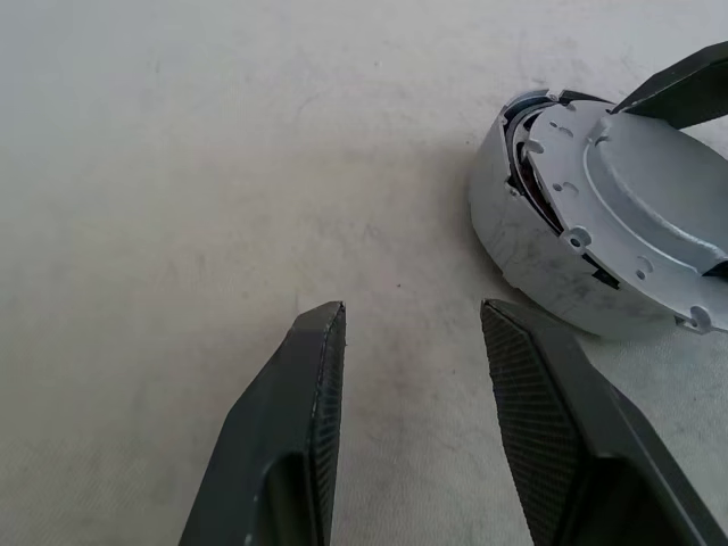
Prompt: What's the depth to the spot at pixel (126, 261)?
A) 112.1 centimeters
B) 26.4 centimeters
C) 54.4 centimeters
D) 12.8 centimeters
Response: D

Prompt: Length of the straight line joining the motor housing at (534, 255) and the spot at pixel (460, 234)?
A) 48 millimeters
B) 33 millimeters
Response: B

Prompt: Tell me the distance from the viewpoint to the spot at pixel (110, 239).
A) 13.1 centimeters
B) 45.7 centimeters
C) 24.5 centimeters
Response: A

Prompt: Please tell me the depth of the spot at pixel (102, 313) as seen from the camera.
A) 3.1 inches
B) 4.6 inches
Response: B

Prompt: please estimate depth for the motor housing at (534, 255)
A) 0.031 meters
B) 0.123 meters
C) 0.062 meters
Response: B

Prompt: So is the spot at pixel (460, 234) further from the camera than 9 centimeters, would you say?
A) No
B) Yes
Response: B

